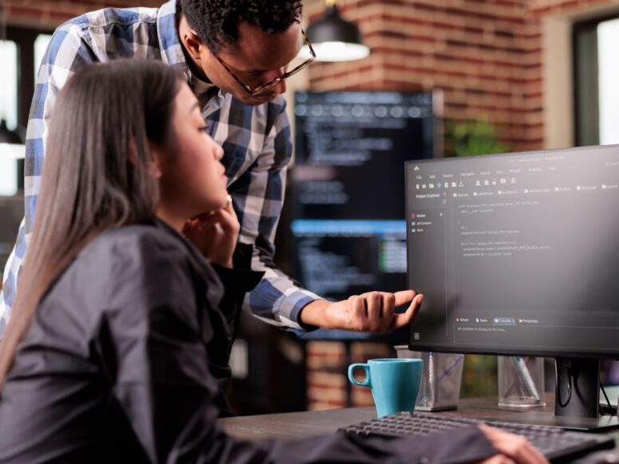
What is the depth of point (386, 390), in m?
1.662
